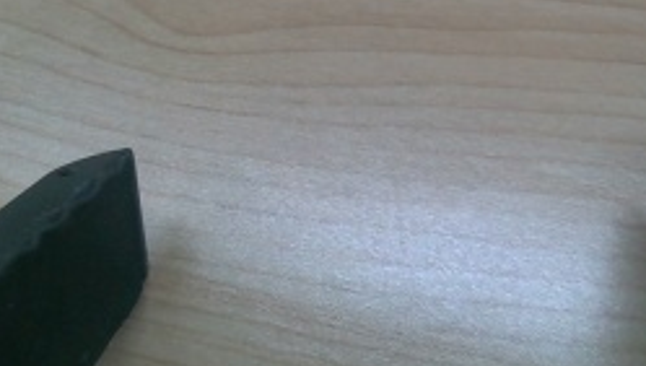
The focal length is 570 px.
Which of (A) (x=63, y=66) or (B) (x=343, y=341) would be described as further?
(A) (x=63, y=66)

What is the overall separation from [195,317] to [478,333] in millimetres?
47

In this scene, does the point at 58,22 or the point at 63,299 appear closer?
the point at 63,299

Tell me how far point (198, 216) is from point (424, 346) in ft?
0.150

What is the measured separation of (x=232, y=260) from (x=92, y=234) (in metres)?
0.032

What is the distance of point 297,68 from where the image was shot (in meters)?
0.116

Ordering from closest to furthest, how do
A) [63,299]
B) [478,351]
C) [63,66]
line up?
[63,299] → [478,351] → [63,66]

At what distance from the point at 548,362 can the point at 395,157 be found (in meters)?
0.044

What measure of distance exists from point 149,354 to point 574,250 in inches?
2.94

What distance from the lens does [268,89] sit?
0.377 ft

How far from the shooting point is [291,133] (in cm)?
11.1

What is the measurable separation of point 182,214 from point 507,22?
3.06 inches

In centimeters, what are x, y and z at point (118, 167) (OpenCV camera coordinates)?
(-2.8, -0.2, 7.9)

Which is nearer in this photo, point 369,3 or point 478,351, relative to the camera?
point 478,351

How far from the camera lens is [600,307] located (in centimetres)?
9.4

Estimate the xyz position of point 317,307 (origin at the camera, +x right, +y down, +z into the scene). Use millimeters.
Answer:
(-1, 21, 98)

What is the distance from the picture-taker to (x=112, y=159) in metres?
0.081

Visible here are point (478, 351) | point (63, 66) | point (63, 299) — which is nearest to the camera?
point (63, 299)

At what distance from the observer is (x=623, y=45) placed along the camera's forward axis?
0.113m

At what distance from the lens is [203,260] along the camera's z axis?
10.2cm

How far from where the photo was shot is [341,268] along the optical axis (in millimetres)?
100

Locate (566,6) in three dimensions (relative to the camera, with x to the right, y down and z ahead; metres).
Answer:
(0.054, -0.039, 0.118)

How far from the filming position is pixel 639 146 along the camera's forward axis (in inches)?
4.11
